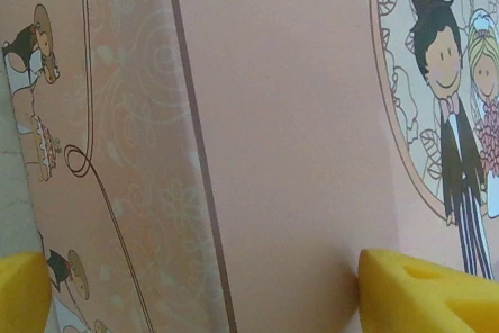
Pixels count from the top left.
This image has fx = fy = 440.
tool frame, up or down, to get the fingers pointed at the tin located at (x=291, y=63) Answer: up
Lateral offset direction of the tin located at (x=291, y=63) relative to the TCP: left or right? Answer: right
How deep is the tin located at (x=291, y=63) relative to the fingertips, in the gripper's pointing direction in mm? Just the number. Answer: 11
